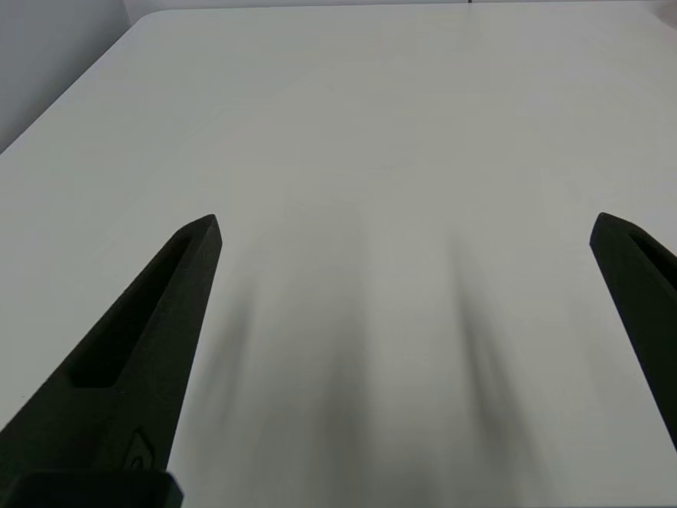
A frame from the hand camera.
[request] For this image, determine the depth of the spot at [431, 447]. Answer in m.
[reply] 0.179
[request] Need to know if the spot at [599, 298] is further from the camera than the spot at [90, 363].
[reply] Yes.
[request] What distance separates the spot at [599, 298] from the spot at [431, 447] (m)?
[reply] 0.111
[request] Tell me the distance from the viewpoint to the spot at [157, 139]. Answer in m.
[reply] 0.365
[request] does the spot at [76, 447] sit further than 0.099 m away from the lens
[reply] No.
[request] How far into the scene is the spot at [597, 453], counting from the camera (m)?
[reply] 0.171
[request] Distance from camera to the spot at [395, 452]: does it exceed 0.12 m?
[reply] Yes.
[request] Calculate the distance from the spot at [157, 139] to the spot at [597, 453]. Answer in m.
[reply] 0.334
